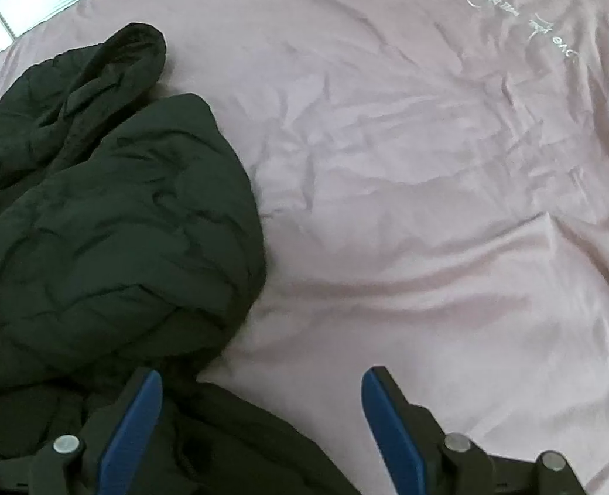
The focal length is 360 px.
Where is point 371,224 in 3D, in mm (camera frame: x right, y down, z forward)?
(48, -17, 255)

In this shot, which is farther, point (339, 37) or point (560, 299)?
point (339, 37)

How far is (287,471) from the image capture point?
152mm

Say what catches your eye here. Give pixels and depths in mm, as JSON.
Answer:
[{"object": "black jacket", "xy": [103, 234], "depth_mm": 197}, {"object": "pink bedsheet", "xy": [472, 210], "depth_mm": 254}]

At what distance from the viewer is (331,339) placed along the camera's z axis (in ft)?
0.702

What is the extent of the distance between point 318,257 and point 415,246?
68 millimetres

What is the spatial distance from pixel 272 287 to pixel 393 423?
16.7 cm

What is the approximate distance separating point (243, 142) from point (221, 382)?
0.704ft

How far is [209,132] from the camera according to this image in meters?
0.274

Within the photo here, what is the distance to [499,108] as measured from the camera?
306 millimetres

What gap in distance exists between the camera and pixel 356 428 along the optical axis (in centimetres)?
18.2

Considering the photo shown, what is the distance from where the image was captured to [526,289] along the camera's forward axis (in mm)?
214

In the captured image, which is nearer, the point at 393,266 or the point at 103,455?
the point at 103,455

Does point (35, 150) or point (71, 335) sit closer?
point (71, 335)

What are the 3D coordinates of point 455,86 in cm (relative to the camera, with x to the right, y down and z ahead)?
(16.1, -16.8, 32.7)

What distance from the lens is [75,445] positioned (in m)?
0.060

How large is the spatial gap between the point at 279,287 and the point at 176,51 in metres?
0.403

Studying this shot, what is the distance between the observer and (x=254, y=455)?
0.158 metres
